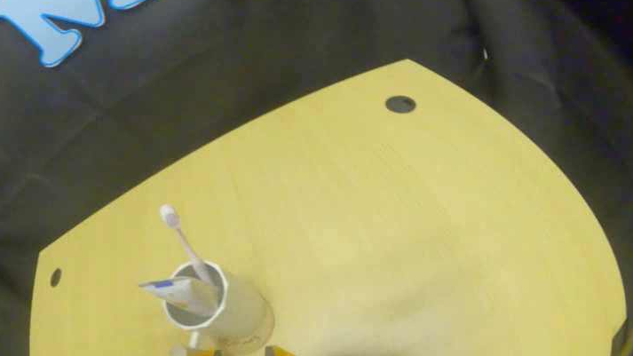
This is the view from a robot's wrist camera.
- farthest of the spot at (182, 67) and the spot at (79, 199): the spot at (79, 199)
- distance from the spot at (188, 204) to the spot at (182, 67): 11.7in
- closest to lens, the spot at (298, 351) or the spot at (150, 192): the spot at (298, 351)
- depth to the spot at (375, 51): 22.4in
